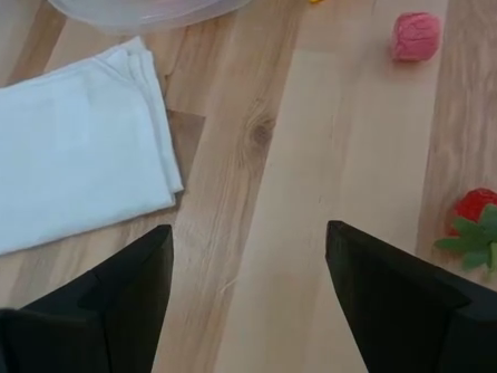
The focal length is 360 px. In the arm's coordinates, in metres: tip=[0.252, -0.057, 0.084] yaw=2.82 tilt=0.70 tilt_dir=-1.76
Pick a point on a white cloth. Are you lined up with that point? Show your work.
White cloth: pixel (30, 164)
Spot straight below the gripper: (254, 270)
Error right in the image ≈ -0.147 m
Error up in the image ≈ 0.071 m
Image right, in the arm's axes = (cos(yaw), sin(yaw)) = (cos(2.82), sin(2.82)) = (-0.949, 0.316)
Image up, in the arm's axes = (-sin(yaw), cos(yaw)) = (-0.316, -0.949)
Move = error right * image right + error up * image up = -0.147 * (-0.949, 0.316) + 0.071 * (-0.316, -0.949) = (0.117, -0.114) m
New position = tip + move = (0.252, -0.057) + (0.117, -0.114) = (0.369, -0.171) m
Distance to move = sqrt(0.117^2 + (-0.114)^2) = 0.163 m
Lined up (within 0.02 m)? 0.163 >= 0.02, so no
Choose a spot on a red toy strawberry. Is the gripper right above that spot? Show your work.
Red toy strawberry: pixel (494, 227)
Spot straight below the gripper: (254, 270)
Error right in the image ≈ 0.112 m
Error up in the image ≈ 0.014 m
Image right, in the arm's axes = (cos(yaw), sin(yaw)) = (cos(2.82), sin(2.82)) = (-0.949, 0.316)
Image up, in the arm's axes = (-sin(yaw), cos(yaw)) = (-0.316, -0.949)
Move = error right * image right + error up * image up = 0.112 * (-0.949, 0.316) + 0.014 * (-0.316, -0.949) = (-0.111, 0.022) m
New position = tip + move = (0.252, -0.057) + (-0.111, 0.022) = (0.141, -0.035) m
Distance to move = sqrt((-0.111)^2 + 0.022^2) = 0.113 m
Lined up (within 0.02 m)? 0.113 >= 0.02, so no
